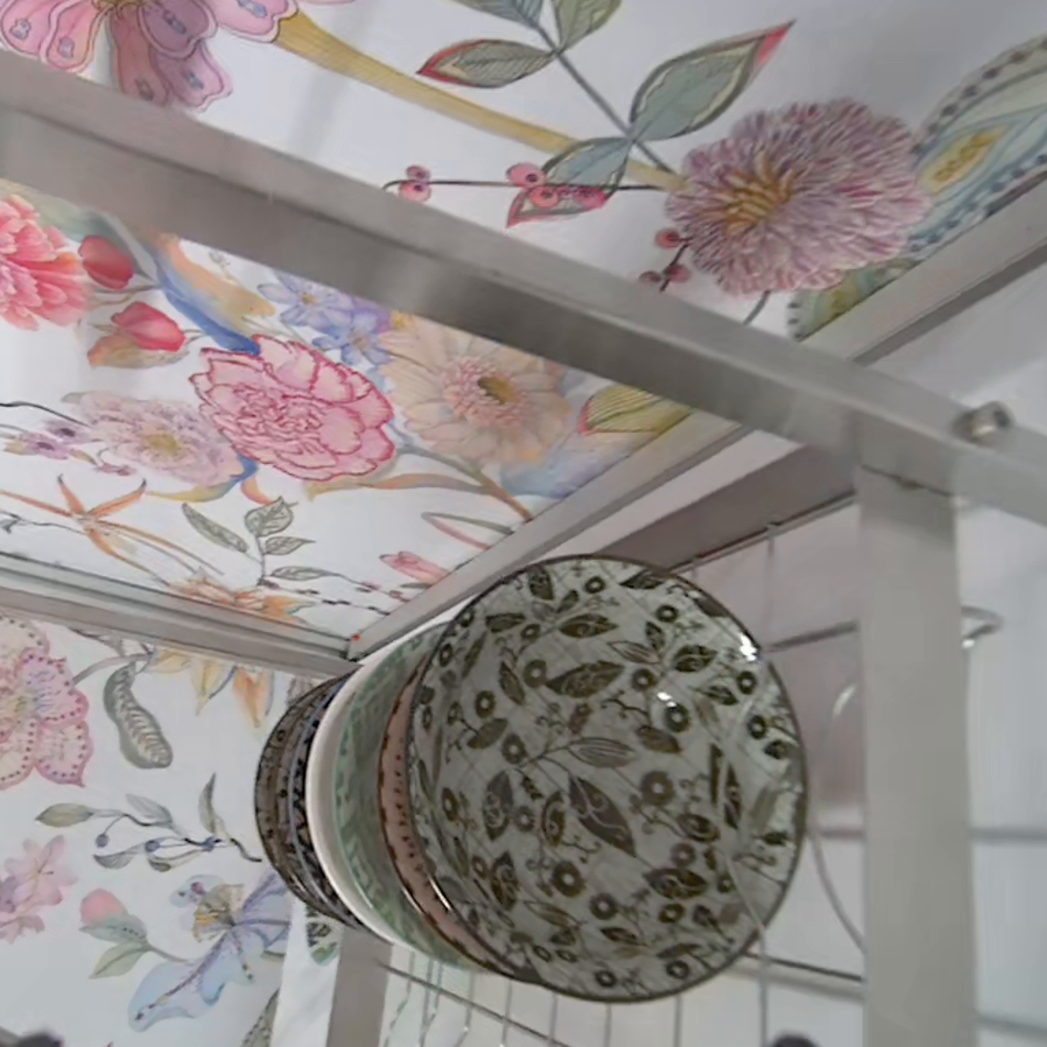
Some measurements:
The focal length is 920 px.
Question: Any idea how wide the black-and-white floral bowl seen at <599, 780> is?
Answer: 11.4 cm.

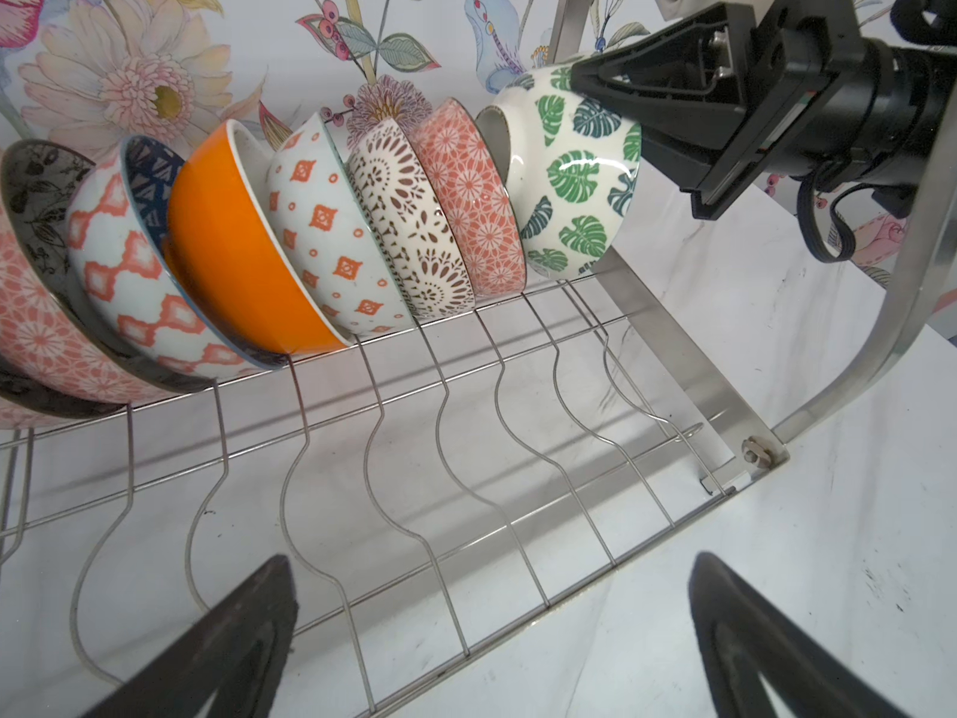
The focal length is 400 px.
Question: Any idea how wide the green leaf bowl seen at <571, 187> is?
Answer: 6.7 cm.

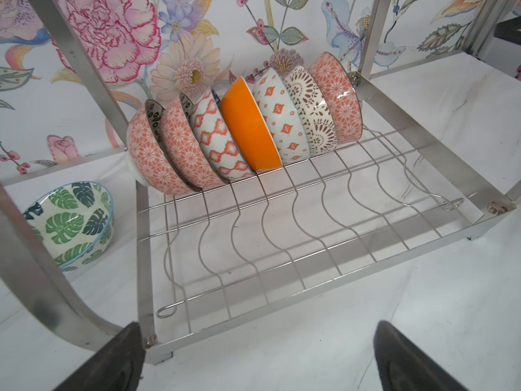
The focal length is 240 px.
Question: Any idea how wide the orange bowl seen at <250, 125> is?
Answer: 3.8 cm.

